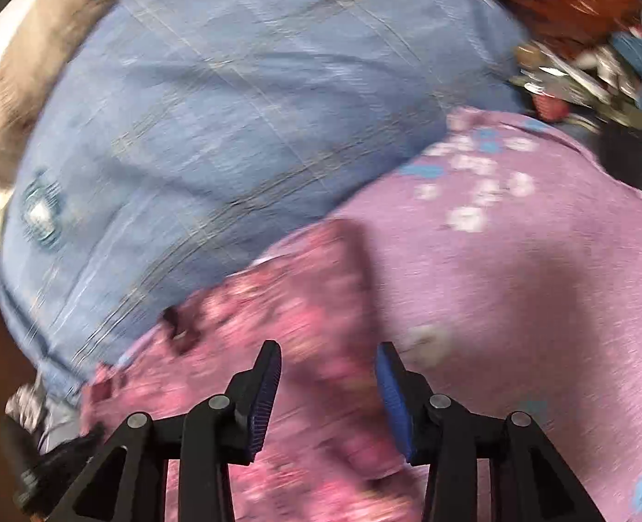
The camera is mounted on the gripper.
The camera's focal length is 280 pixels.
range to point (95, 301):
0.35 m.
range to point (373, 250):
0.19 m.
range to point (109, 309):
0.36 m.
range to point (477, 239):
0.14 m.
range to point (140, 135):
0.24 m.
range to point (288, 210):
0.29 m.
